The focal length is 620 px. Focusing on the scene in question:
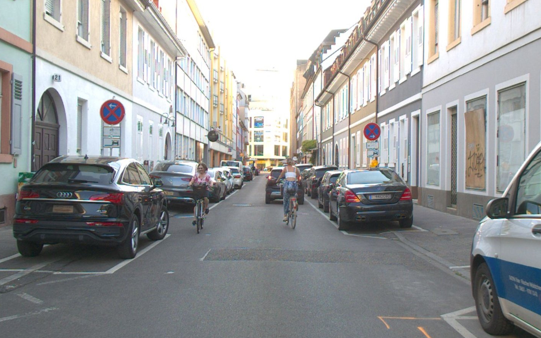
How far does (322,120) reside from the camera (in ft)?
213

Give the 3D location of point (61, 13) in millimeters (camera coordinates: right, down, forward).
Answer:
(-5859, -4158, 17374)

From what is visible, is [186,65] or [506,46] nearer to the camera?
[506,46]

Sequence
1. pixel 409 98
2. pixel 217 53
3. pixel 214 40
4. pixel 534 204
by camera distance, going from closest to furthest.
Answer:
pixel 534 204 → pixel 409 98 → pixel 214 40 → pixel 217 53

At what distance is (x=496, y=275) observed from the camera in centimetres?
554

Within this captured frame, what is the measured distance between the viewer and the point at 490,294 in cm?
581

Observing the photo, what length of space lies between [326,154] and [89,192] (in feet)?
170

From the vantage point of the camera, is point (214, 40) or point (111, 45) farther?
point (214, 40)

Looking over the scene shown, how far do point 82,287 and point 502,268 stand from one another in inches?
201

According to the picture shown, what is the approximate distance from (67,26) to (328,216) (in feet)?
32.2

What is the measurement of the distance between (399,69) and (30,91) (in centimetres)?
1653

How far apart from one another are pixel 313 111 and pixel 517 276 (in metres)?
73.7

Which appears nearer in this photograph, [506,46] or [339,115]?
[506,46]

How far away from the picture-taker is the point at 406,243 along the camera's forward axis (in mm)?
13112

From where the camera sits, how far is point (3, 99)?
1403 centimetres

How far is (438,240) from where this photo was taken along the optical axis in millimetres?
13391

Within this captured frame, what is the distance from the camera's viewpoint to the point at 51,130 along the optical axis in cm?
1745

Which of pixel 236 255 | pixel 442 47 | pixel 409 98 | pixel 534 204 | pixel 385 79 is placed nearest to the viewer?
pixel 534 204

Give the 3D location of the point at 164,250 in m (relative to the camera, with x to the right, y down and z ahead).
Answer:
(-1.96, 1.45, 11.52)

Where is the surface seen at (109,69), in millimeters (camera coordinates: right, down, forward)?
(-5842, -3470, 22519)

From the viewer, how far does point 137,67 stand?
1080 inches

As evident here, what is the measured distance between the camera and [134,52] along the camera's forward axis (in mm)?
26709

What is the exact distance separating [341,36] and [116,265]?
59342 mm
